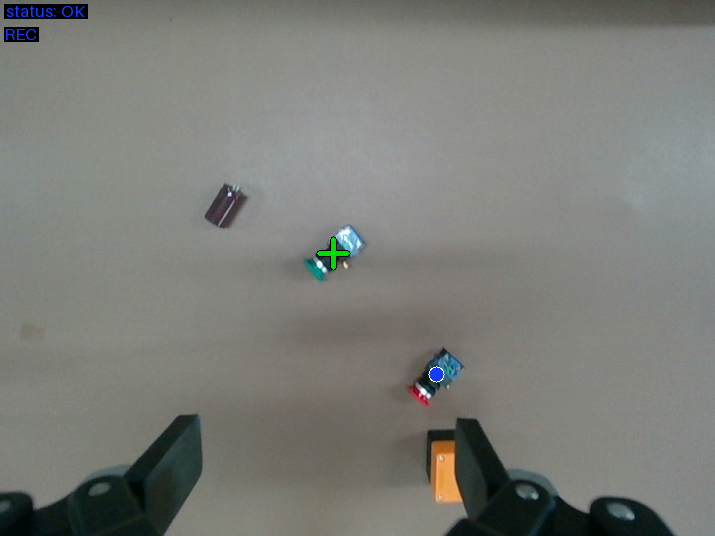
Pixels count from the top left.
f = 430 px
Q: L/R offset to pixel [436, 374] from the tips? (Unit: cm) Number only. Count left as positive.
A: -11.8
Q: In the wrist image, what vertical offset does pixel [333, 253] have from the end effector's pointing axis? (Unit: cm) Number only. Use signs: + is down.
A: -3.5
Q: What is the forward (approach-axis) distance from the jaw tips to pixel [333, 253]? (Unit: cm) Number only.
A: 40.1
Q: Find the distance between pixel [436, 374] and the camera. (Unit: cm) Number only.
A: 58.6
